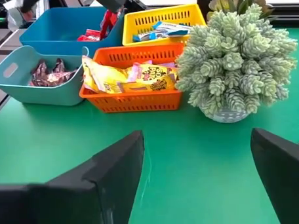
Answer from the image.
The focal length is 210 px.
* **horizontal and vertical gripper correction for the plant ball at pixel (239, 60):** right: 5.4 cm, up: 2.2 cm
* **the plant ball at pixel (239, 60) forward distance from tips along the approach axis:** 12.1 cm
